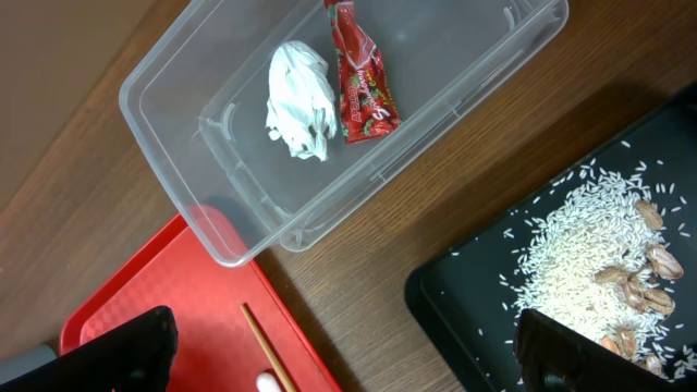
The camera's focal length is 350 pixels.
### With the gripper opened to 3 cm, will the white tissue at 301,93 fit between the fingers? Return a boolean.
False

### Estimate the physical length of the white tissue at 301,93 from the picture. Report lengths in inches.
3.9 in.

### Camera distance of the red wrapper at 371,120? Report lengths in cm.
30.1 cm.

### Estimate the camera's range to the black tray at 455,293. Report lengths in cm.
30.6 cm.

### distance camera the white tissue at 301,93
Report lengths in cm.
31.6 cm.

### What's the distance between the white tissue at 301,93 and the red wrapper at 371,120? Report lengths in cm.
7.0 cm.

